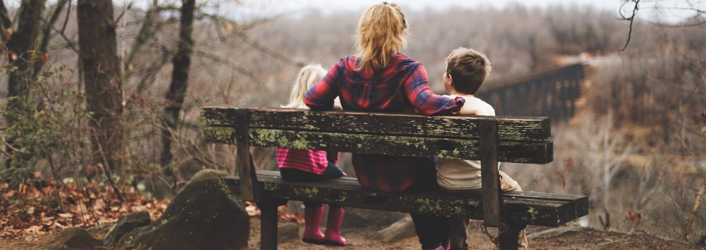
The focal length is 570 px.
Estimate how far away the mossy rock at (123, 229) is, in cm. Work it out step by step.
Opposite edges: (102, 241), (148, 212)
True size ≈ 43.1 cm
Size in the image = √((148 - 102)² + (241 - 212)²) = 54 px
Distance from the camera = focal length × true size / size in the image = 570 × 43.1 / 54 = 454.9 cm
